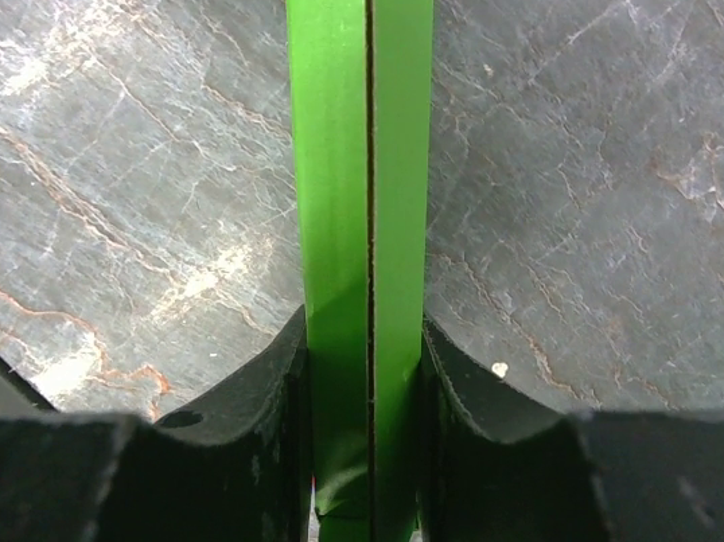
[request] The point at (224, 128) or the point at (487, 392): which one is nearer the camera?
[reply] point at (487, 392)
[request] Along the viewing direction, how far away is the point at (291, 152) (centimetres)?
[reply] 17
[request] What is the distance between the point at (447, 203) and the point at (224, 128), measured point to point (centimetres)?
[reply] 8
